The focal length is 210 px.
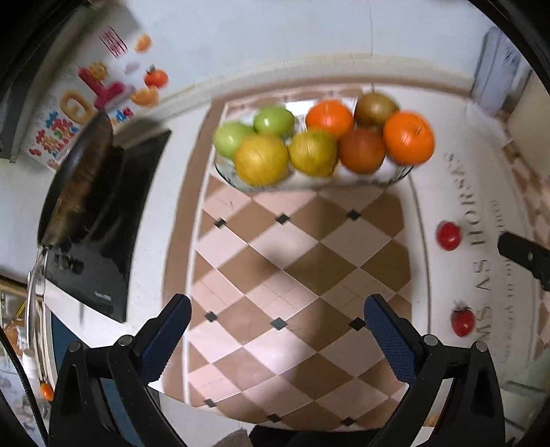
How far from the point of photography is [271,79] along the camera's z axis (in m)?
0.335

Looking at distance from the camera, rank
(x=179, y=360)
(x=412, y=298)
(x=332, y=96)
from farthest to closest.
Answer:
(x=332, y=96) > (x=179, y=360) > (x=412, y=298)

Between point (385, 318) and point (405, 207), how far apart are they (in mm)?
191

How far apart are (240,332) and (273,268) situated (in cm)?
8.5

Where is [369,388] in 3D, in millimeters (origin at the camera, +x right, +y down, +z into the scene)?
(103, 169, 168)

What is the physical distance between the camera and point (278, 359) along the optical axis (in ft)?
0.667

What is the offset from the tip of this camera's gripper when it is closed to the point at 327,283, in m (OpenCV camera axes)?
(0.055, 0.019, 0.088)

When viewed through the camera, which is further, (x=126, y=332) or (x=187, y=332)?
(x=126, y=332)

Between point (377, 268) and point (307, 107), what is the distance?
248 mm

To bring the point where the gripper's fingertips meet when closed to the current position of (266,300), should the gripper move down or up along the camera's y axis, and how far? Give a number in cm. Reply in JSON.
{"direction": "down", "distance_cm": 4.0}

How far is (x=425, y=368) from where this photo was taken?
46mm

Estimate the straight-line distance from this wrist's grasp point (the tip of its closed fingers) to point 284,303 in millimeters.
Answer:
102

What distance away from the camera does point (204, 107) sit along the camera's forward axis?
38.3cm

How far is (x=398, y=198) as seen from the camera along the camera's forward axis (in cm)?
22.7

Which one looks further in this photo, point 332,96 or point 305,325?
point 332,96

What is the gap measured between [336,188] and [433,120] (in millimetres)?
240

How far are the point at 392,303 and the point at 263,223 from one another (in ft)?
0.588

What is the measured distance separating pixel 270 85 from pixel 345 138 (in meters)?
0.254

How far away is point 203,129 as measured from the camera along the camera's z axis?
0.353 m

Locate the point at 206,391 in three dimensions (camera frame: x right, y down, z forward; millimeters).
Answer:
(-90, 204, 205)

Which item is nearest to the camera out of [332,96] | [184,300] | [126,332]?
[184,300]

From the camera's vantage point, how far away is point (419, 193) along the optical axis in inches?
8.70

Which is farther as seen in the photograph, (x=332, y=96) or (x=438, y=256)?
(x=332, y=96)

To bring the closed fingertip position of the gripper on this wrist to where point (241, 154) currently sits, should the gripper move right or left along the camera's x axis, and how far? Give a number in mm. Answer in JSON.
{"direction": "left", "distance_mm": 38}

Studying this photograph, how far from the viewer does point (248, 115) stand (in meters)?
0.334

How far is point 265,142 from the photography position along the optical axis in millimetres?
210

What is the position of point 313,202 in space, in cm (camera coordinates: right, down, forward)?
(4.6, -3.8, 25.2)
